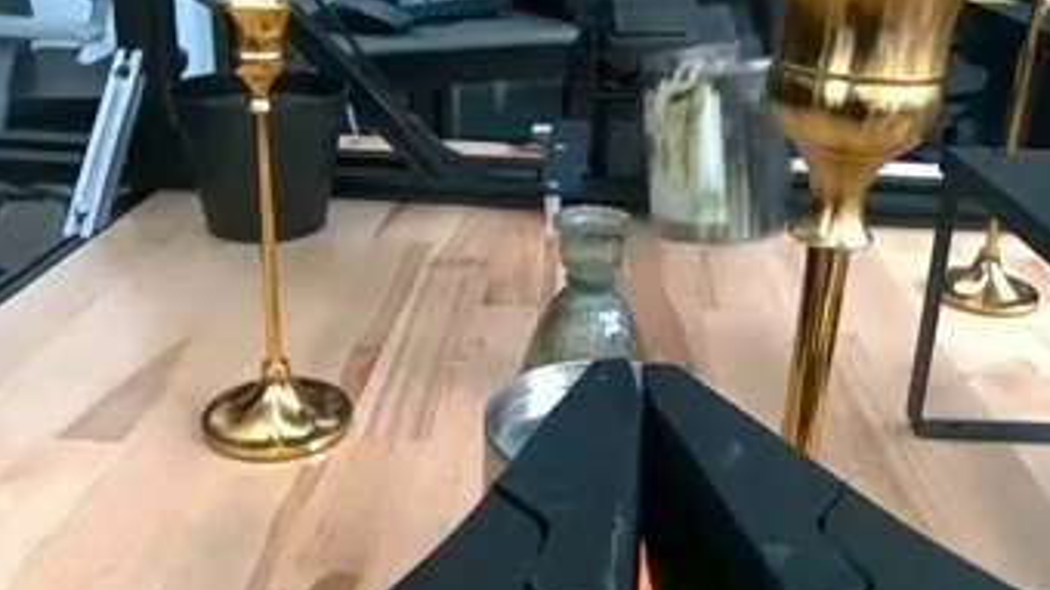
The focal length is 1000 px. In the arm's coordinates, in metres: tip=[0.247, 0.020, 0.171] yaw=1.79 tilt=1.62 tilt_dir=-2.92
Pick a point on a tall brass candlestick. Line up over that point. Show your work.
Tall brass candlestick: at (273, 421)
Going straight down, the gripper lands: below the picture
Offset right in the picture ≈ -0.136 m
Offset up in the picture ≈ 0.305 m
Picture right, in the arm's axes = (cos(yaw), sin(yaw)) = (cos(1.79), sin(1.79)) = (-0.217, 0.976)
Picture up, in the arm's axes = (-sin(yaw), cos(yaw)) = (-0.976, -0.217)
Move = offset right × picture right + offset up × picture up = -0.136 × (-0.217, 0.976) + 0.305 × (-0.976, -0.217) = (-0.268, -0.199) m
Target = tip + move = (0.247, 0.020) + (-0.268, -0.199) = (-0.021, -0.179) m
Distance to move = √((-0.268)² + (-0.199)²) = 0.334 m
Lined up to begin with (within 0.02 m)? 0.334 ≥ 0.02, so no
